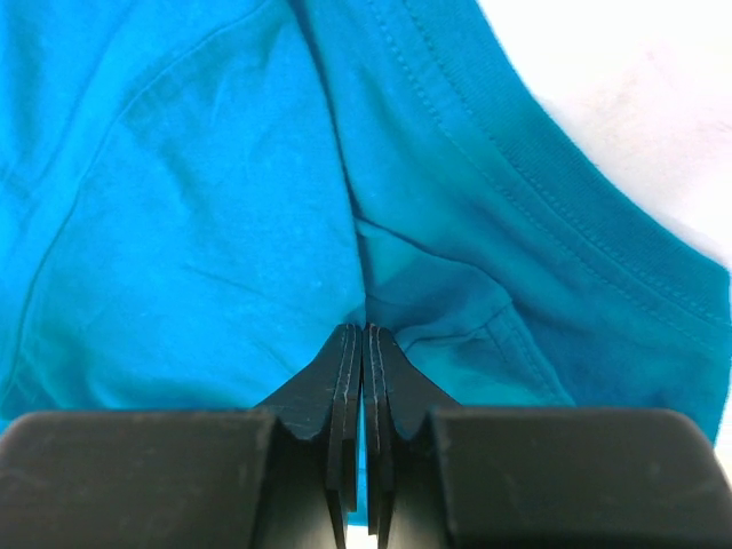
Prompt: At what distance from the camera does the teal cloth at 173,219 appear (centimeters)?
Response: 15.8 cm

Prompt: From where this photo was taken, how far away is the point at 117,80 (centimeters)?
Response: 14.6 cm

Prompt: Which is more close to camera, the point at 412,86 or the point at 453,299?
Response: the point at 412,86

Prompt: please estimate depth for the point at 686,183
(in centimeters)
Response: 11.3 cm

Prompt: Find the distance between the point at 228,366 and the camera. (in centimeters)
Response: 18.2 cm

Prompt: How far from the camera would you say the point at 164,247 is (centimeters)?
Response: 16.3 cm

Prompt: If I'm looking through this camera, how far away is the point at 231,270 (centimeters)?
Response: 16.1 cm

